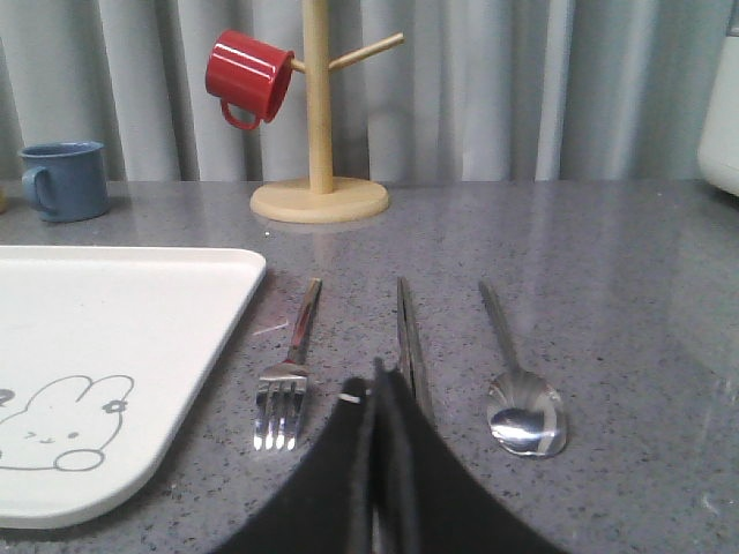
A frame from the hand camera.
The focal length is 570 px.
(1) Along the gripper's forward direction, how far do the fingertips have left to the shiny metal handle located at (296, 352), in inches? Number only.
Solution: 7.4
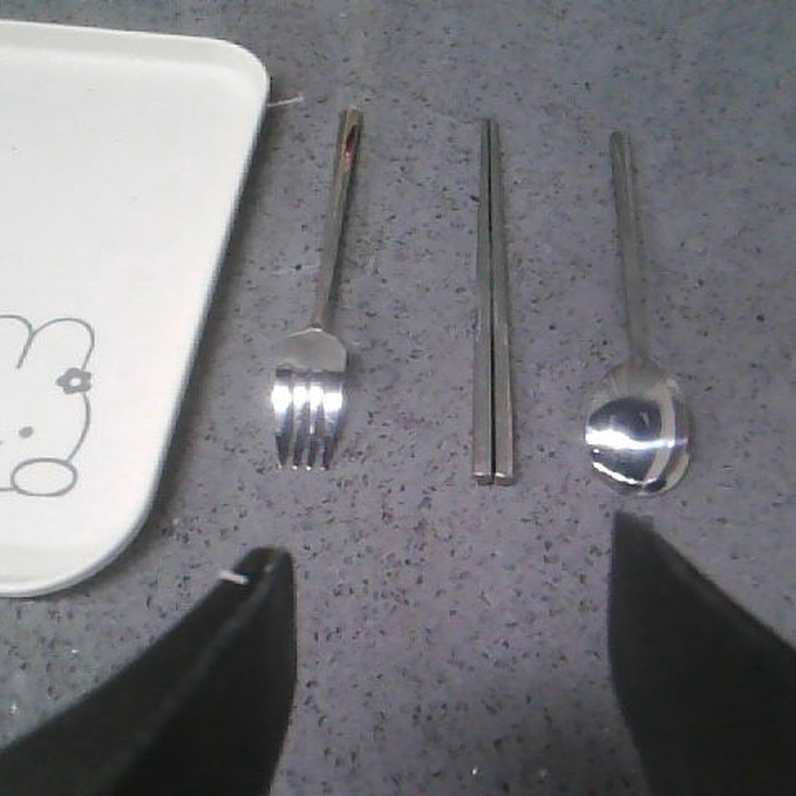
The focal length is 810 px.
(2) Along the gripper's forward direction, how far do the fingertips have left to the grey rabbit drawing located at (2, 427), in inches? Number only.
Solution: 6.1
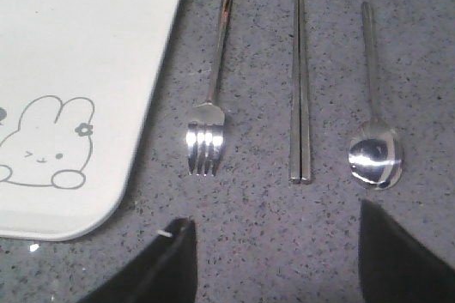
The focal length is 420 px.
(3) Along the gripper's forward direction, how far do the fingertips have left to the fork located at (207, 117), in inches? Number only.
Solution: 7.2
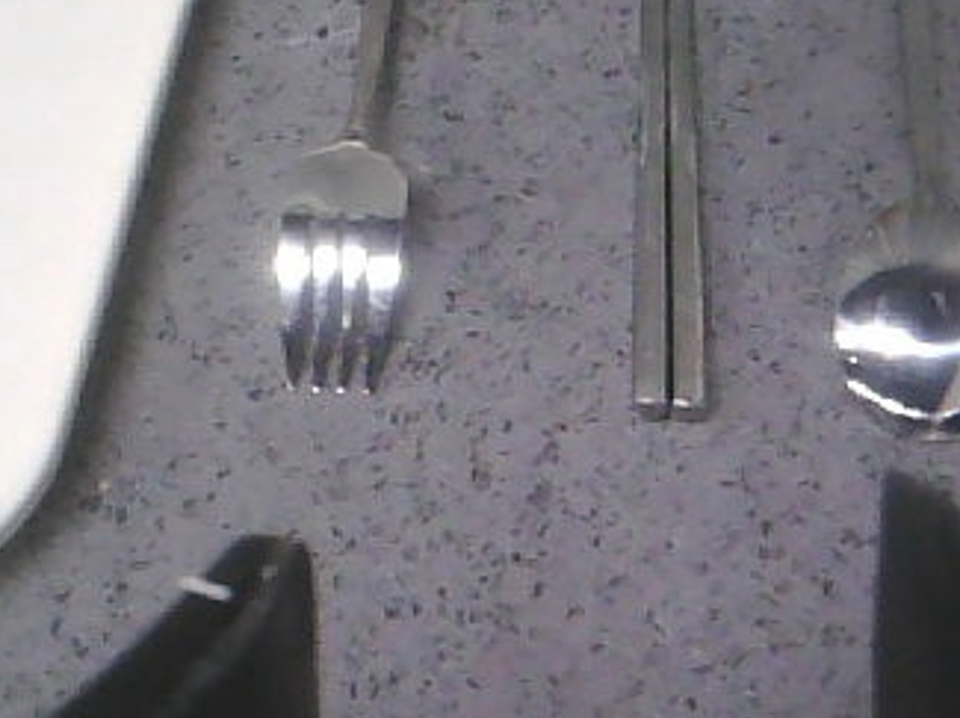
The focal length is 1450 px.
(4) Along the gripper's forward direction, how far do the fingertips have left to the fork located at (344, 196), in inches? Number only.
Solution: 7.2
